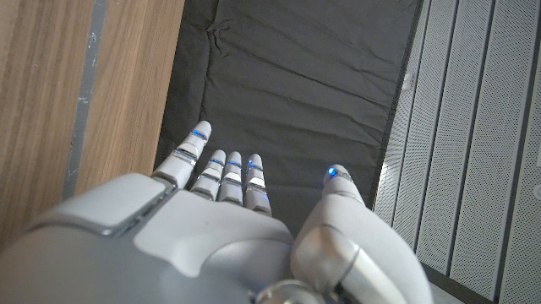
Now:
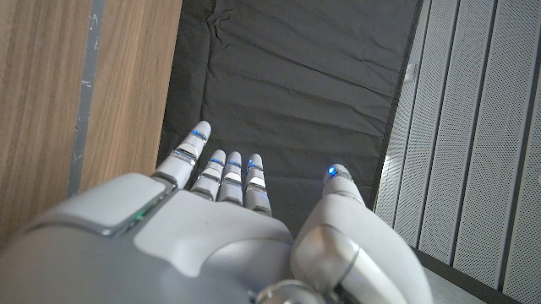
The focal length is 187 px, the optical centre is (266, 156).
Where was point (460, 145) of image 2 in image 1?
[457, 151]
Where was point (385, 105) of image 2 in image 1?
[382, 115]
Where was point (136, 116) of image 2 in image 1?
[133, 127]
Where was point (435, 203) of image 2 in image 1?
[432, 212]
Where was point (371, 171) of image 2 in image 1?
[368, 181]
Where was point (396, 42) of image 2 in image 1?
[393, 54]
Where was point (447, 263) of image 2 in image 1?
[444, 271]
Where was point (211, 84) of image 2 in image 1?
[210, 93]
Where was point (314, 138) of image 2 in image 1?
[311, 147]
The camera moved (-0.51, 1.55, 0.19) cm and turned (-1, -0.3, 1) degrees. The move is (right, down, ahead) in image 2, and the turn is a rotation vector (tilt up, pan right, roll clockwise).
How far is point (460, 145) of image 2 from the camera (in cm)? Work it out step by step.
In image 1: (457, 151)
Lens distortion: small
Without the rotation = (457, 151) rotated by (1, 0.3, -1) degrees = (459, 144)
Disparity in x = 459 − 460 = -1 px, too small to triangulate
Estimated depth ≈ 115.3 cm
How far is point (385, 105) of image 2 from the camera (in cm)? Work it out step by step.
In image 1: (382, 115)
Lens distortion: small
Without the rotation = (382, 115) rotated by (1, 0.3, -1) degrees = (383, 109)
Disparity in y = 109 − 105 = 4 px, too small to triangulate
Estimated depth ≈ 78.4 cm
